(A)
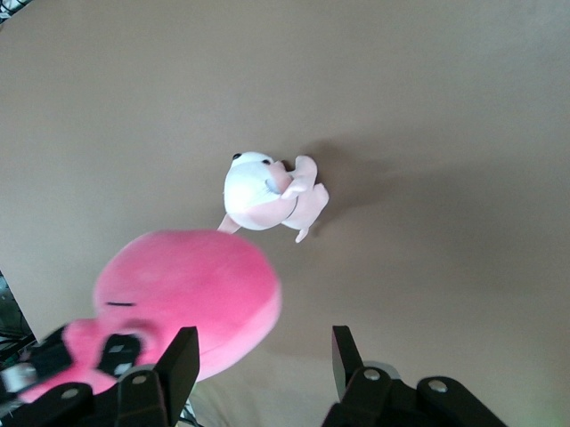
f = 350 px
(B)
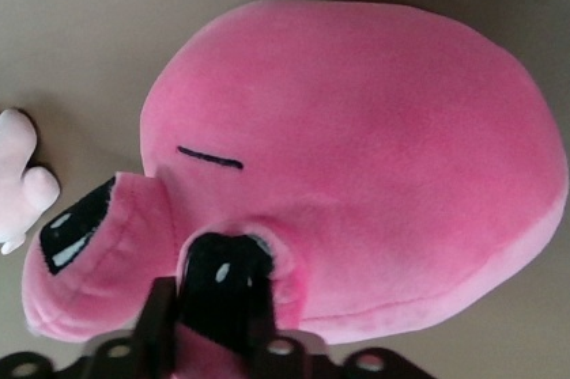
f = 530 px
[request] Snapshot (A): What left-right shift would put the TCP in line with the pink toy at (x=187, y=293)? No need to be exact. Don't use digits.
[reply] Left by five centimetres
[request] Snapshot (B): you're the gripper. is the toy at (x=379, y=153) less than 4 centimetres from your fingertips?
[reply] Nope
